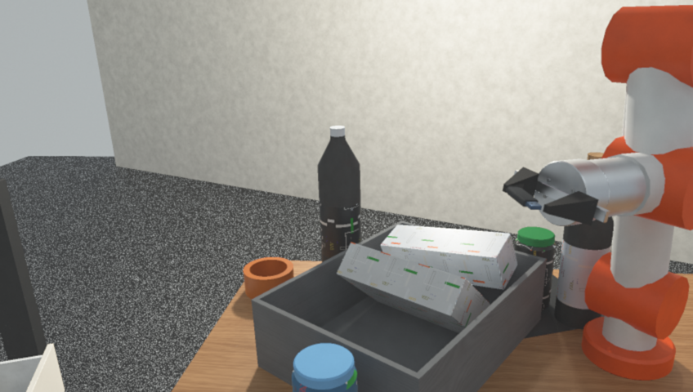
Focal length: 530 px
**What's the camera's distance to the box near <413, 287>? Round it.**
About 82cm

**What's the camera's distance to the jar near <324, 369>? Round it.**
About 60cm

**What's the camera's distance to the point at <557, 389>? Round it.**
About 77cm

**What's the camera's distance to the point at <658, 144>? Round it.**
About 64cm

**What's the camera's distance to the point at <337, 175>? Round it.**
About 105cm

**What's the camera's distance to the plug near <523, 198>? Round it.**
About 56cm

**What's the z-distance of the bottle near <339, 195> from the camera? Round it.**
About 107cm

